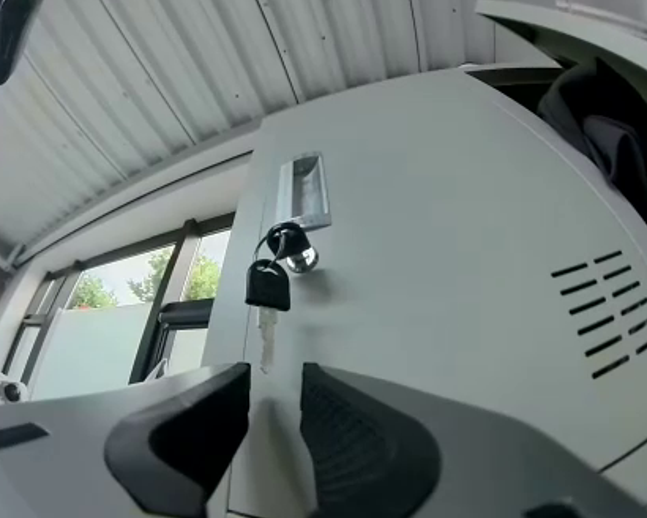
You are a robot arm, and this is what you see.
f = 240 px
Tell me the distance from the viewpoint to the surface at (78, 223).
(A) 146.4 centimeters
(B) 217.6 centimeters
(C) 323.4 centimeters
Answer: A
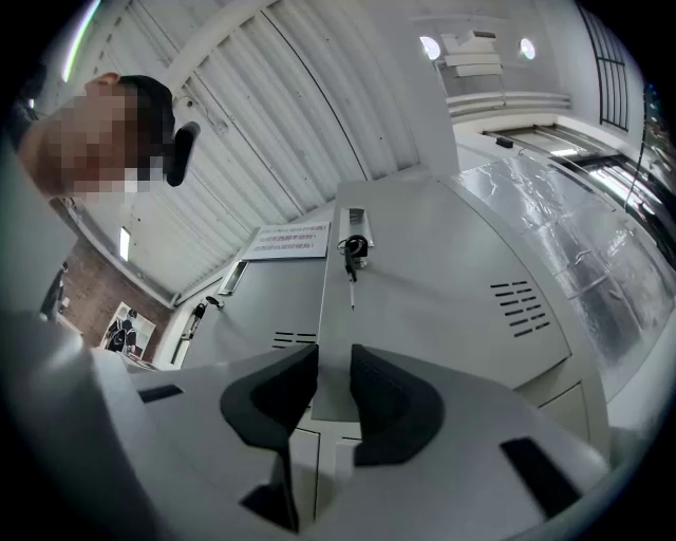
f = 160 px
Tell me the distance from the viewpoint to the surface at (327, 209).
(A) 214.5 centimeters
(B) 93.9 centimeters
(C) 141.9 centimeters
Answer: C
